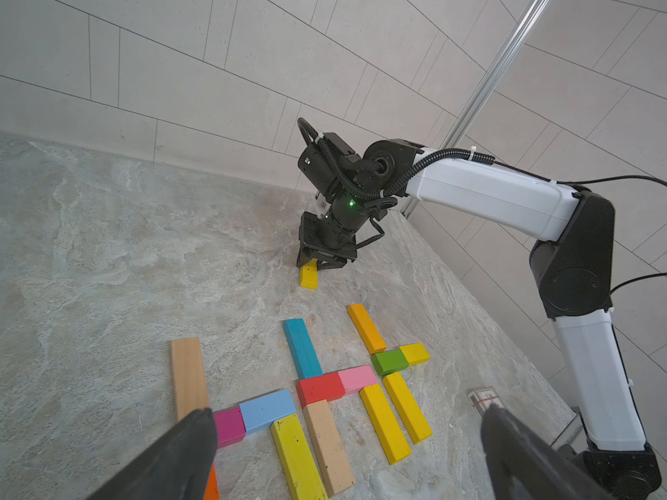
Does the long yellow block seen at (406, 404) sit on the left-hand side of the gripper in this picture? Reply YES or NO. NO
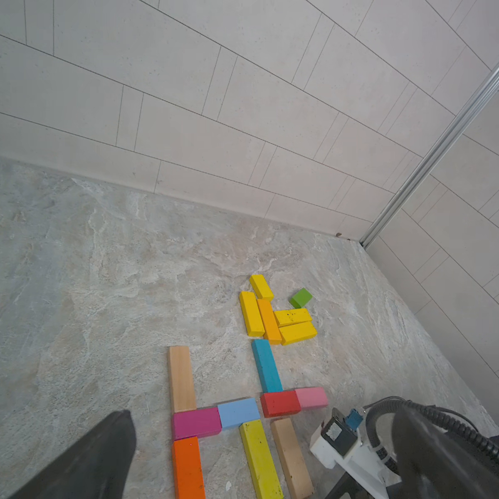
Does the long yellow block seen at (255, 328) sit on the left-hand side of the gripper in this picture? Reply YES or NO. YES
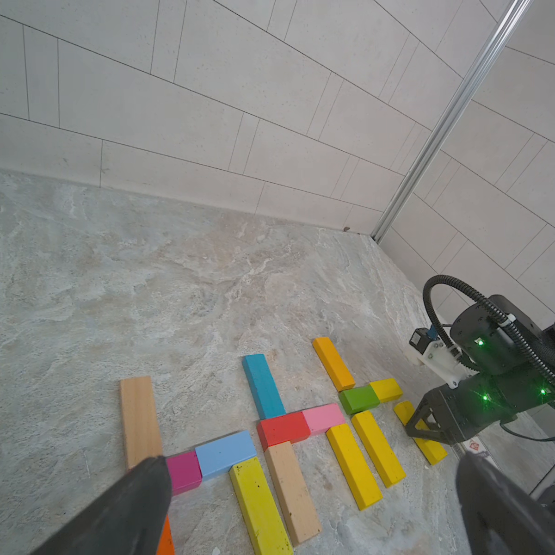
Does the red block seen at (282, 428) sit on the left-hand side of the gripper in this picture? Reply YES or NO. YES
